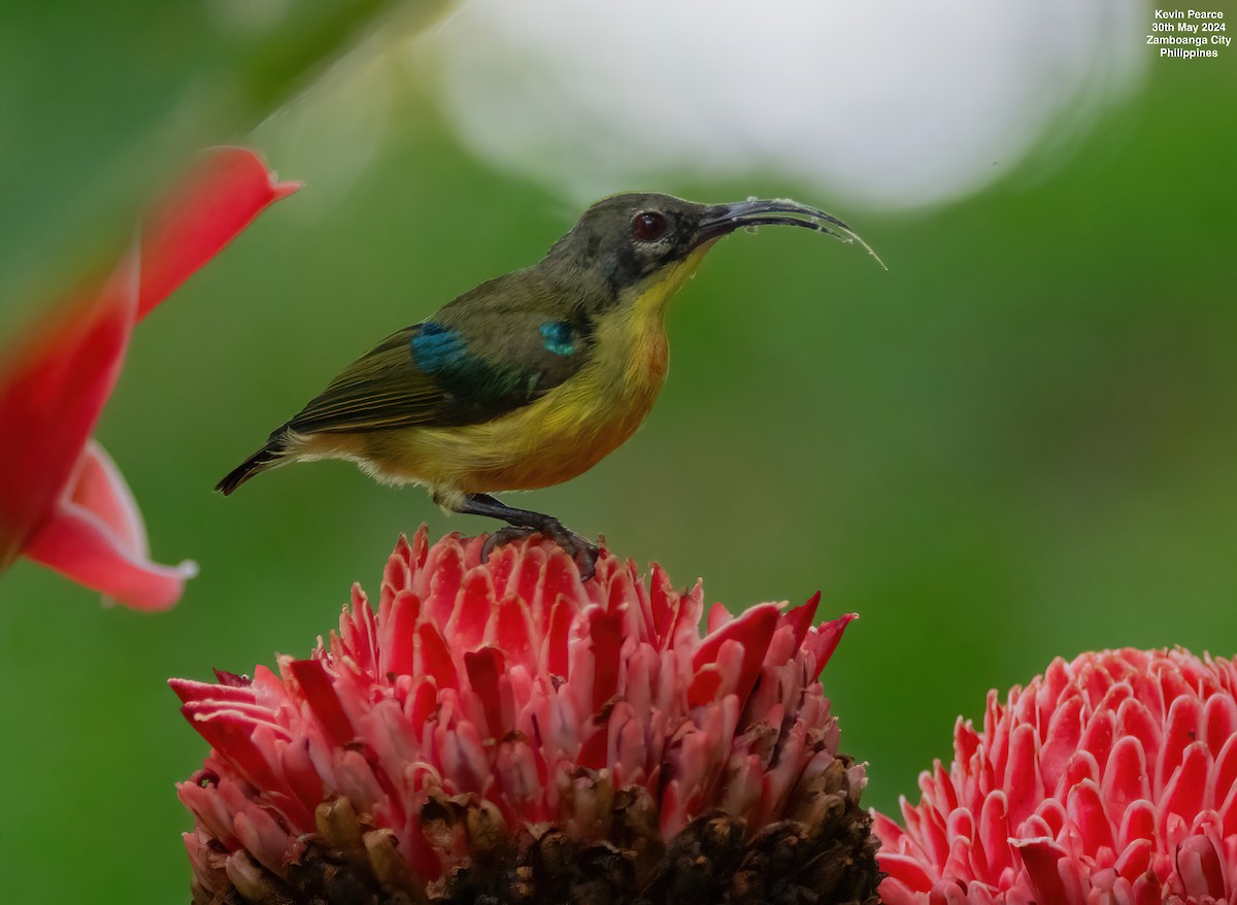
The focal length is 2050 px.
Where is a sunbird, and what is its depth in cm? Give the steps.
Position in the image: (527, 366)
Edge pixels: (221, 490), (794, 203)
Size in pixels = sqrt((794 - 221)^2 + (490 - 203)^2) = 641 px
True size ≈ 9.2 cm
Distance from the camera = focal length * true size / size in pixels = 2050 * 9.2 / 641 = 29.4 cm
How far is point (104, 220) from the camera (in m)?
0.146
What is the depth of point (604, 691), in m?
0.217
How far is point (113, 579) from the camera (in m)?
0.176
